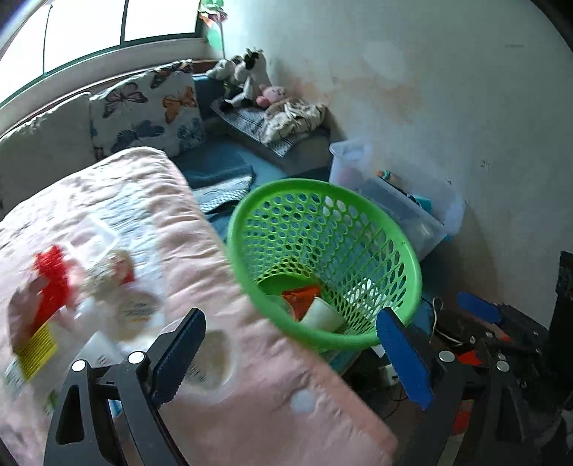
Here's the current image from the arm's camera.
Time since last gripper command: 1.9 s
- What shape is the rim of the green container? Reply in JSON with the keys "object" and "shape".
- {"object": "green container rim", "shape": "round"}
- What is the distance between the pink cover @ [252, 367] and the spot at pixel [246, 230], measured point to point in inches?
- approximately 7.2 inches
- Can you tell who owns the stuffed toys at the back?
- No, I can't tell.
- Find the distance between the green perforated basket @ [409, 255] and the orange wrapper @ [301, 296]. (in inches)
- approximately 9.6 inches
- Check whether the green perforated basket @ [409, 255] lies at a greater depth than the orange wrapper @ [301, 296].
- no
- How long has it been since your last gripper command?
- 1.9 seconds
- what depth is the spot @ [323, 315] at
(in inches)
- approximately 15.3 inches
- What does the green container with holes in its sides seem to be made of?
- It seems to be made of plastic.
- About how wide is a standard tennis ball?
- A standard tennis ball is about 6.7 centimetres across.
